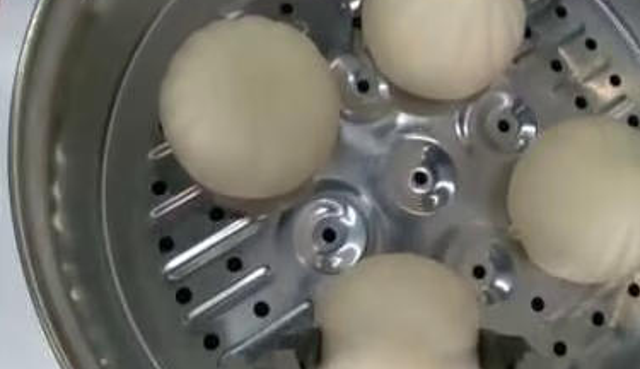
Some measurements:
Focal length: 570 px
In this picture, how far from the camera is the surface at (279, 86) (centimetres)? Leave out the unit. 22.7
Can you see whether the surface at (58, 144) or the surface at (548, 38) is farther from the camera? surface at (548, 38)
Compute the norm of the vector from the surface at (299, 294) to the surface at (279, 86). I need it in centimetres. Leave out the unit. 8.9
